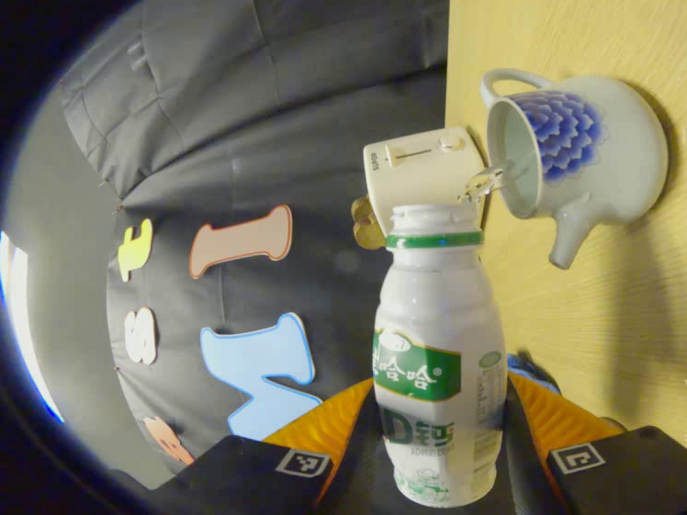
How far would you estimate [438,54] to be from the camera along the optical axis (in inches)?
22.10

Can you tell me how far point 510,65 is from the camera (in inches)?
7.91

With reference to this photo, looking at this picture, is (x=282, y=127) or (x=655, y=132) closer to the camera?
(x=655, y=132)

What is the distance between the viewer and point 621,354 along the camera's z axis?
0.451ft

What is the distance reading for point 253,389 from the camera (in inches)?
21.56

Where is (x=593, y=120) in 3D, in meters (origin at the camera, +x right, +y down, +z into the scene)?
(0.103, -0.071, 0.082)

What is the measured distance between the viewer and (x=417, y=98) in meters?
0.660

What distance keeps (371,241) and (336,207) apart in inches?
7.12

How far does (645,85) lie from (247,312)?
69.7 cm

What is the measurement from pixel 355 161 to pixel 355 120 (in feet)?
0.432

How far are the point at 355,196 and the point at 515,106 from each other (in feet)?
1.861

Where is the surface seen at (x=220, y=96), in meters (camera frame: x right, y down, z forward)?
(-0.393, -0.483, 0.664)

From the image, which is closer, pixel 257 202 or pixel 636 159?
pixel 636 159

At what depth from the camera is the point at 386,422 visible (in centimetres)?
10.7

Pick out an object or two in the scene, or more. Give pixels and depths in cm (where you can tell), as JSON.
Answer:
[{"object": "water bottle", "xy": [440, 356]}, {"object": "teapot", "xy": [581, 151], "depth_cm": 8.7}]

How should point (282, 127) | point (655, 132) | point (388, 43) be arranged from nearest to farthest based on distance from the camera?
point (655, 132) < point (388, 43) < point (282, 127)

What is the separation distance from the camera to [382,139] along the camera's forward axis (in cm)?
69.1

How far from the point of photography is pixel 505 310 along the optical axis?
0.443 metres
